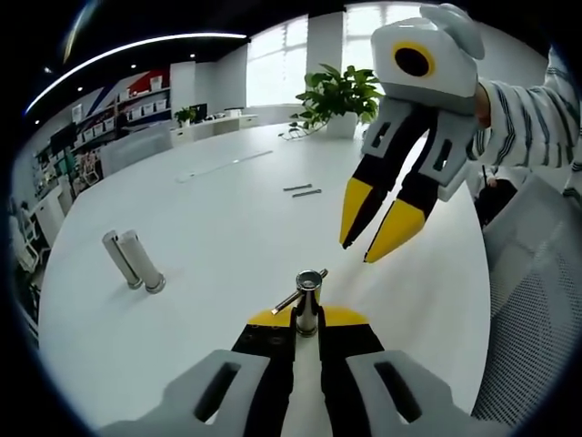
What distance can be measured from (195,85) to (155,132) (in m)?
4.603

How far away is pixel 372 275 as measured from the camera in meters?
0.178

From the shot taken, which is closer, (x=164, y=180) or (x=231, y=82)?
(x=164, y=180)

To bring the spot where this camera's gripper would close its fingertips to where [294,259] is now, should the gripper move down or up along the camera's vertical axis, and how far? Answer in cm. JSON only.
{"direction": "up", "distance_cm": 2.2}

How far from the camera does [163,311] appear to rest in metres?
0.128

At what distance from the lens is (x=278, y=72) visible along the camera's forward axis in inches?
106.38

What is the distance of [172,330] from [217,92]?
551.9 centimetres

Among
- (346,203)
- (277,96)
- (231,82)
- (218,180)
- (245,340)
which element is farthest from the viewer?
(231,82)

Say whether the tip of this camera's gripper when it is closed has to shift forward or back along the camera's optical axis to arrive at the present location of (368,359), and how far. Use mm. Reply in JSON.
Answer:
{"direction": "back", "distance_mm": 62}

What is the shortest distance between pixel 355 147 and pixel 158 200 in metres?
0.634

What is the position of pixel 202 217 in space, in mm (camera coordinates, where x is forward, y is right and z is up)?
(254, -148, 8)

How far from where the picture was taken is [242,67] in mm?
3105

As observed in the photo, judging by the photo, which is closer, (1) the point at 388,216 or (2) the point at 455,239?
(1) the point at 388,216

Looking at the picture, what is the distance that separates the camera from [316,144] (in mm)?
657

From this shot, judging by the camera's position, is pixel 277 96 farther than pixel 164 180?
Yes

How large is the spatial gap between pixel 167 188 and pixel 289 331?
16.29 inches

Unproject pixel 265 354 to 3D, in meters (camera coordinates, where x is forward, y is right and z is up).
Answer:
(0.062, -0.015, -0.052)

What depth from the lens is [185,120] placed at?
2.361 metres

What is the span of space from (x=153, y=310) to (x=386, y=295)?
0.220 meters

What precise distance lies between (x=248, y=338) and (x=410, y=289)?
15.7 cm

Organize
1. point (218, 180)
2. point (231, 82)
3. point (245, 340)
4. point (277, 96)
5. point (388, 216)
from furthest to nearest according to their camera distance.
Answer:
1. point (231, 82)
2. point (277, 96)
3. point (218, 180)
4. point (388, 216)
5. point (245, 340)

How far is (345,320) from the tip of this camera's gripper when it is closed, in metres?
0.037

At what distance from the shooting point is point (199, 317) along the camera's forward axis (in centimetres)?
13.2

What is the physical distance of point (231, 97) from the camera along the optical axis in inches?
144.21

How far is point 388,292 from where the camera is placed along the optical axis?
0.159 metres

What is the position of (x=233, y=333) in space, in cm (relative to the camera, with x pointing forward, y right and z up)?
(12.4, -5.5, -8.5)

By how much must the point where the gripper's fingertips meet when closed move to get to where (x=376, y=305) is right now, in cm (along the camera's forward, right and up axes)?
(3.4, 5.9, -1.3)
